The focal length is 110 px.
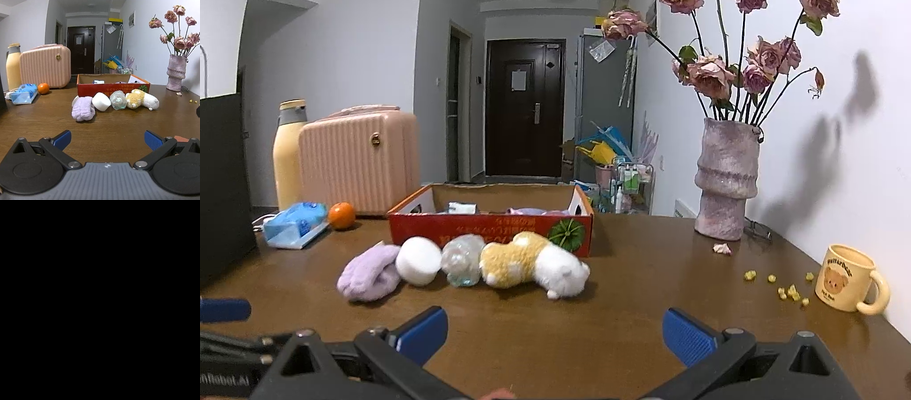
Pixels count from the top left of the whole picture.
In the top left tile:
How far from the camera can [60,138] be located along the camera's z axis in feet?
0.362

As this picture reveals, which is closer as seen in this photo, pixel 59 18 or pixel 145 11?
pixel 145 11

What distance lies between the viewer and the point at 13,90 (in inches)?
22.15

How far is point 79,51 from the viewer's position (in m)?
4.559

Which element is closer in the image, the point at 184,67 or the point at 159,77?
the point at 184,67

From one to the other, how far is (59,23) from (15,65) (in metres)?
3.604

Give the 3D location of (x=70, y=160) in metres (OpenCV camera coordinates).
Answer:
(-0.019, 0.038, 0.064)

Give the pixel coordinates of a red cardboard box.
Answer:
(93, 91)

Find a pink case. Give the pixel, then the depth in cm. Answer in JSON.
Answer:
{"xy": [46, 66], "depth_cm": 55.8}

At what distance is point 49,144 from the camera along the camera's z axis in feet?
0.269

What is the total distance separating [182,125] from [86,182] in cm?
38.5

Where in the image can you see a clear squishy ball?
(118, 100)

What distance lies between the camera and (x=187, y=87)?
2.416 ft

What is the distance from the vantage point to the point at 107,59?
2.937 m

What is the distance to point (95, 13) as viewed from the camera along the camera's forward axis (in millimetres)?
3690

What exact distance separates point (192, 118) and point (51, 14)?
3.601 meters

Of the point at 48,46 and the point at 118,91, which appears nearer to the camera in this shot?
the point at 118,91

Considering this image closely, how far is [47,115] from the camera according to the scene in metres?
0.362

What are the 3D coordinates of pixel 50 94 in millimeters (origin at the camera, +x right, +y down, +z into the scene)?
(-250, -28, 544)

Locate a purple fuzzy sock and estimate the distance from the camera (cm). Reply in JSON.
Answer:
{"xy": [83, 111], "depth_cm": 32.3}

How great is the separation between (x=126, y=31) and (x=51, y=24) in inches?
80.97

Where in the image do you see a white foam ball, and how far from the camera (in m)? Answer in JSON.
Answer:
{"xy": [101, 101], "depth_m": 0.371}

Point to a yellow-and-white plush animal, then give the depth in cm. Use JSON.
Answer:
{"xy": [141, 99], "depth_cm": 40.2}
